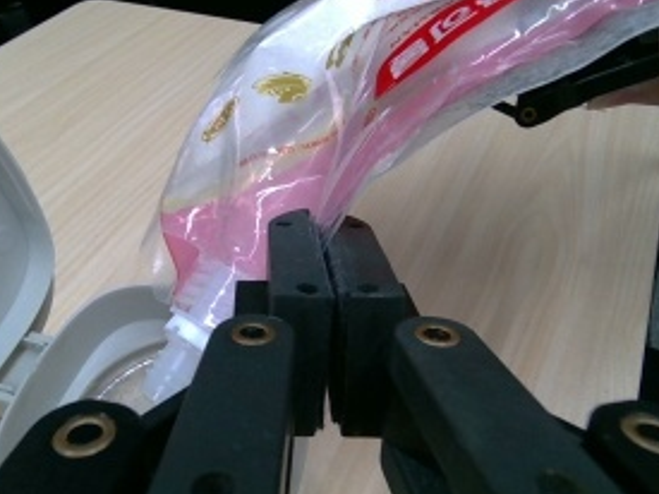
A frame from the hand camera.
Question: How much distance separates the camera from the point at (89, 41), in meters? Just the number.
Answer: 0.505

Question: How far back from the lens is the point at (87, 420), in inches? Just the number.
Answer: 2.4

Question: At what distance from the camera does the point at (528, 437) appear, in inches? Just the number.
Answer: 2.3

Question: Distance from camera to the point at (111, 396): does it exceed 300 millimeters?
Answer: No

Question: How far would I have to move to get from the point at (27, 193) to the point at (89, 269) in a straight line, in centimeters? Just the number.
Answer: 17.0

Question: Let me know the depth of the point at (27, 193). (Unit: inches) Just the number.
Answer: 5.5

